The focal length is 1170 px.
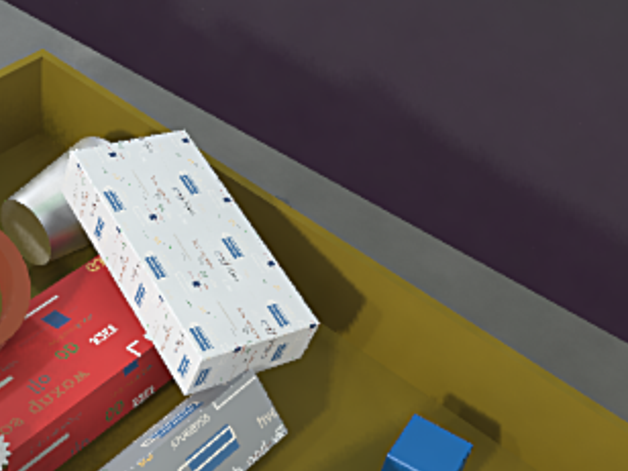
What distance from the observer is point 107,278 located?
0.764 meters

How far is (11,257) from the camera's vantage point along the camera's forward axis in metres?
0.709

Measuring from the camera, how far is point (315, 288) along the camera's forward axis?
81.1 cm

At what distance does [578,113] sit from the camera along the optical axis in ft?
3.503

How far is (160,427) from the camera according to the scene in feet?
2.246

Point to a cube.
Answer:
(423, 469)

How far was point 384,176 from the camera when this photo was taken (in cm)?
122.9

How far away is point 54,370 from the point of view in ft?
2.263

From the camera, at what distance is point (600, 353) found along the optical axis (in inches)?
33.63
